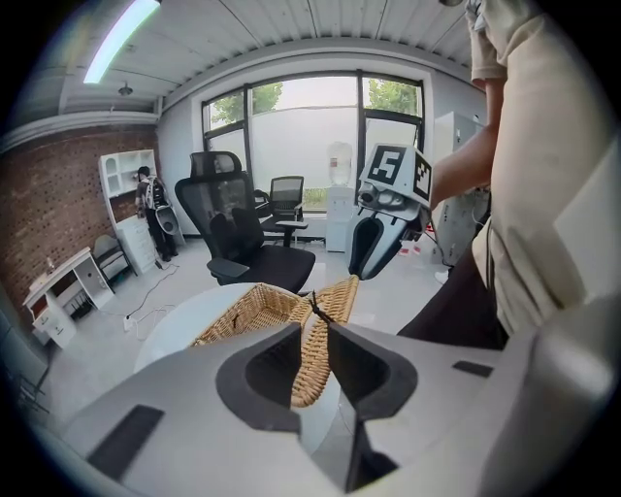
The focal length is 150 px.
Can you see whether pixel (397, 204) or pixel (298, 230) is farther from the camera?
pixel (298, 230)
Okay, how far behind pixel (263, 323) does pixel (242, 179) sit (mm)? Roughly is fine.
approximately 597 millimetres
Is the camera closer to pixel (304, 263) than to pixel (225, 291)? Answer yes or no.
no
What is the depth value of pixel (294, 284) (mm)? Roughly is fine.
approximately 771 millimetres
